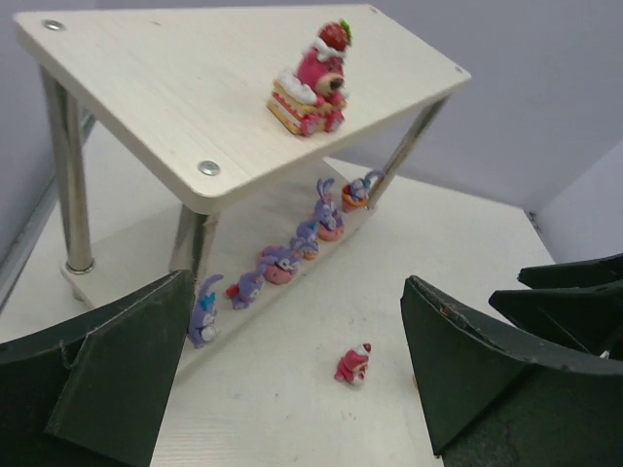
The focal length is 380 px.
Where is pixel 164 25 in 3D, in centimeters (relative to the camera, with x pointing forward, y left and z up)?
(31.2, 12.0, 17.5)

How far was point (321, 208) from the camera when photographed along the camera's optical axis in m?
0.613

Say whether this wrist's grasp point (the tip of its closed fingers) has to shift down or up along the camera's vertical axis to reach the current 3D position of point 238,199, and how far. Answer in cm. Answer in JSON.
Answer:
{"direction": "up", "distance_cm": 4.0}

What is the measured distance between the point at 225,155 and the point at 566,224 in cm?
111.8

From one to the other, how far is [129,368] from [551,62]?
0.963 meters

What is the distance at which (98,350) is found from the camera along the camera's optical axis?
0.084m

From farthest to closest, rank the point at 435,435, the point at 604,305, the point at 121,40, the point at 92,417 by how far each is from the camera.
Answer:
the point at 121,40 > the point at 604,305 > the point at 435,435 > the point at 92,417

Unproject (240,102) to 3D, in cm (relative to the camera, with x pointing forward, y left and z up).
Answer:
(28.0, 5.0, 9.9)

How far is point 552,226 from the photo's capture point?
43.04 inches

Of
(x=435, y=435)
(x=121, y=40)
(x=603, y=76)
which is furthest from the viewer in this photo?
(x=603, y=76)

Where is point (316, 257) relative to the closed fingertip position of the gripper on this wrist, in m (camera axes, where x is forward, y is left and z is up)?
(0.451, -0.017, -0.013)

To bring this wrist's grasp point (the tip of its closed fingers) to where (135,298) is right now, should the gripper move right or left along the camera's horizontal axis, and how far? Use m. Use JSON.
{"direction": "left", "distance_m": 0.046}

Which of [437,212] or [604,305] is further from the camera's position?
[437,212]

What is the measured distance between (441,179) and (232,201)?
0.891 meters

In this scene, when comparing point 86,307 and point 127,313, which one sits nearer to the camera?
point 127,313

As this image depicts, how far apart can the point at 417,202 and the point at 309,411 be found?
58.0 cm

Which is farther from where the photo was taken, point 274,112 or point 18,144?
point 18,144

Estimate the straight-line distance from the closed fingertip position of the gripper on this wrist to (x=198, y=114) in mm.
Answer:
159

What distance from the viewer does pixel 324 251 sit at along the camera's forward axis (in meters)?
0.617

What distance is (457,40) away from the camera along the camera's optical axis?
29.05 inches

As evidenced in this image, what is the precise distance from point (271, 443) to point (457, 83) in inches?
20.18

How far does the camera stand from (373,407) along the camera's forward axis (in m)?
0.545

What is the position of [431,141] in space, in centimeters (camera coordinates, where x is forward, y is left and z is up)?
(91.9, -29.4, 23.2)

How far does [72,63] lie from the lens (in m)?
0.239

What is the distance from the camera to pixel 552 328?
278 mm

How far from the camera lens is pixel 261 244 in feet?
1.894

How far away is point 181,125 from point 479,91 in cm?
77.8
